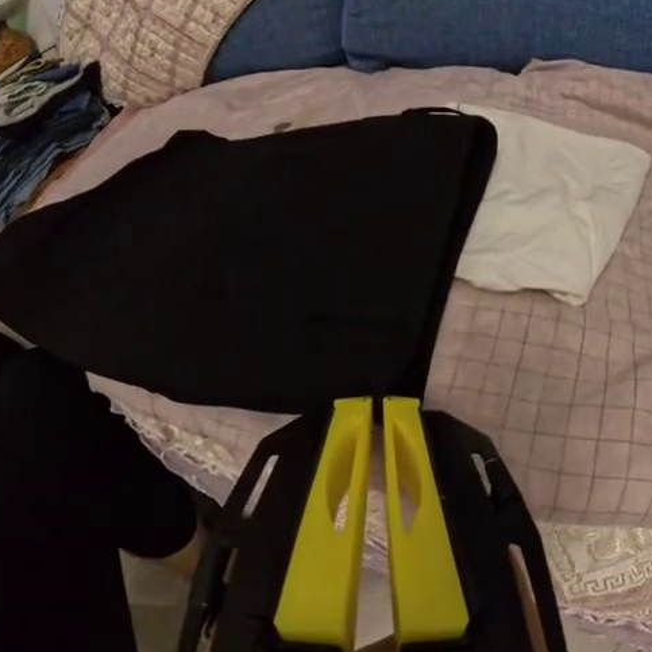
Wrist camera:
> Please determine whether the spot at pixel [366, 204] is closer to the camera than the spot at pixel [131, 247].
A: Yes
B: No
A
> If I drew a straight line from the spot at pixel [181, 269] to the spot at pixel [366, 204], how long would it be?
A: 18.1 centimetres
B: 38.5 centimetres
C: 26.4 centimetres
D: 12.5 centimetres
C
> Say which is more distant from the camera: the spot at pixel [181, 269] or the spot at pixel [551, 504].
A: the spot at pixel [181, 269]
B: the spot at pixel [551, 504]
A
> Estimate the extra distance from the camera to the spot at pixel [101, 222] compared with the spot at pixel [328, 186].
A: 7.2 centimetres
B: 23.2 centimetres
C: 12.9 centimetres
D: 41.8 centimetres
B
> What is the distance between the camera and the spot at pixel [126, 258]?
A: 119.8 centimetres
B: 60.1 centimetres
B
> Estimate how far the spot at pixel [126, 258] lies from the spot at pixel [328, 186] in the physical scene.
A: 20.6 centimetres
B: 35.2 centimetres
B
